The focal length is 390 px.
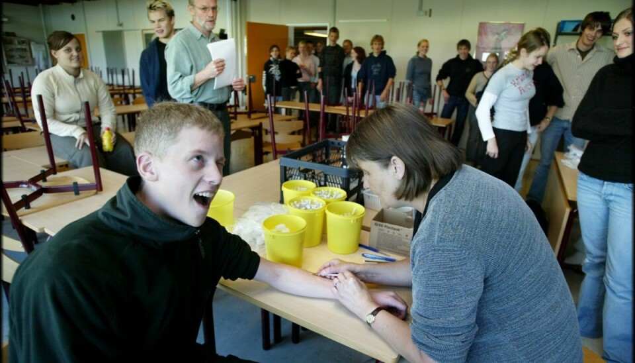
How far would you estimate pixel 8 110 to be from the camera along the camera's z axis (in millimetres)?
4324

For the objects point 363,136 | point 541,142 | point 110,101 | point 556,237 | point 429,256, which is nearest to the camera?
point 429,256

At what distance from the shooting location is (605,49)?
326 centimetres

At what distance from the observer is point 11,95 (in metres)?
3.95

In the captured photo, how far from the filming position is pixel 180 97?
2426 millimetres

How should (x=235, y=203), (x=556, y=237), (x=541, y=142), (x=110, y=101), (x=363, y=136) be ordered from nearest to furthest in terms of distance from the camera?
1. (x=363, y=136)
2. (x=235, y=203)
3. (x=556, y=237)
4. (x=110, y=101)
5. (x=541, y=142)

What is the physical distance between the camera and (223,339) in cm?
192

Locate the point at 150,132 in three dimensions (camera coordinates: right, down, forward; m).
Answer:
(-0.40, -0.12, 0.94)

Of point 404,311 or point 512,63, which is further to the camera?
point 512,63

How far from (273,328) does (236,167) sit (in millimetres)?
2854

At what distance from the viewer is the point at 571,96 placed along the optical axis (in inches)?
131

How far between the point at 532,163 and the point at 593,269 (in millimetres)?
4053

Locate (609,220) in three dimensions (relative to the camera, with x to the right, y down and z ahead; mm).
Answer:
(1191, 160, 1588)

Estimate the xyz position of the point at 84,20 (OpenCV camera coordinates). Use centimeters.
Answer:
(-644, -443, 1075)

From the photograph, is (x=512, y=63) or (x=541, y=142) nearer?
(x=512, y=63)

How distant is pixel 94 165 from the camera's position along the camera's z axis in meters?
1.79

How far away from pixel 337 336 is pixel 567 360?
0.55 meters

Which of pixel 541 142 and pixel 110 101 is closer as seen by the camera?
pixel 110 101

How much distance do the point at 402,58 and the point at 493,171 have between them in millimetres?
4183

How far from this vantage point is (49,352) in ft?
2.34

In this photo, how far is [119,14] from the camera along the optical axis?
9.71m

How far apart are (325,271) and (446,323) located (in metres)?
0.41

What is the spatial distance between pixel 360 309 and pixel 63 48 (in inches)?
101
